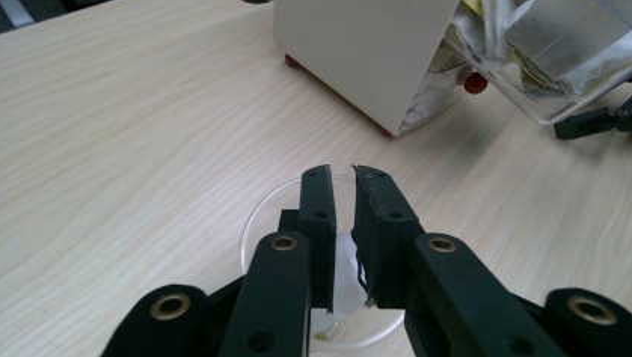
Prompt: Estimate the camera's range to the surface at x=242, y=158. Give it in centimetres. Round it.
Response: 26 centimetres or so.

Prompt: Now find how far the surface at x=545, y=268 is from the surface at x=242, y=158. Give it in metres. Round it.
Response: They're about 0.24 metres apart.

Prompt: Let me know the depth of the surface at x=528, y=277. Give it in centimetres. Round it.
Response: 23 centimetres.

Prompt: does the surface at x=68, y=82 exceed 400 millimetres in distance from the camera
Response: Nope.

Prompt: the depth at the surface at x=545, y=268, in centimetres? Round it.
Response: Estimated at 24 centimetres.

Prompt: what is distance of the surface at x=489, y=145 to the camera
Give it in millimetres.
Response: 304 millimetres from the camera.

